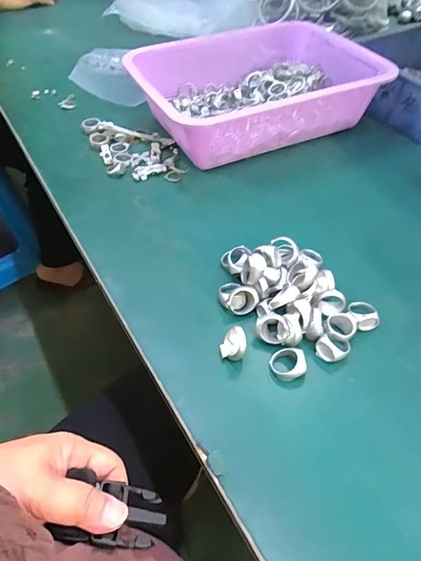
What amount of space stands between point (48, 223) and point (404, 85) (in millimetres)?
975

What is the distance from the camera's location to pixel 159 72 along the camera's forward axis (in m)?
0.558

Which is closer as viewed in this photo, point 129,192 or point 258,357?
point 258,357

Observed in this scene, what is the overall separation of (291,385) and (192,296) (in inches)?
4.70

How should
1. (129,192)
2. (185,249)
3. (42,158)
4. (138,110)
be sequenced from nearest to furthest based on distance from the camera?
(185,249) → (129,192) → (42,158) → (138,110)

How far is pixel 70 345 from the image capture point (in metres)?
1.260

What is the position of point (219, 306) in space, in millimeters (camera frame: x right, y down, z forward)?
(8, 23, 364)

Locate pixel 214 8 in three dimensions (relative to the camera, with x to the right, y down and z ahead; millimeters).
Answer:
(9, -587, 888)

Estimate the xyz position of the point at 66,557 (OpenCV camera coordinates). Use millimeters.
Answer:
(-77, 147, 218)

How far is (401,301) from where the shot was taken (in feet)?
1.235

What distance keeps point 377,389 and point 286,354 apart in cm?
7.3

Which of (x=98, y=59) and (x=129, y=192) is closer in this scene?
(x=129, y=192)

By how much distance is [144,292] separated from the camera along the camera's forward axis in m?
0.384

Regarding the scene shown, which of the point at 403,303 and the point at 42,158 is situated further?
the point at 42,158

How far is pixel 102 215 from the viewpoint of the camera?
456 millimetres

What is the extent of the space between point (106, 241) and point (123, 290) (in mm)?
76

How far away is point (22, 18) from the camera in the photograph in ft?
2.863

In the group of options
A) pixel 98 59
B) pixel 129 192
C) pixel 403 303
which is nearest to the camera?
pixel 403 303

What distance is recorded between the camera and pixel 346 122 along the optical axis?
54.1cm

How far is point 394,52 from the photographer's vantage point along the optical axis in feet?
2.141

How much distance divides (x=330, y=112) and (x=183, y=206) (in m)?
0.228

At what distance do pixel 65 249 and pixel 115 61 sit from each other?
28.25 inches

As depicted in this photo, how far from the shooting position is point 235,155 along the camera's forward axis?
1.648 ft
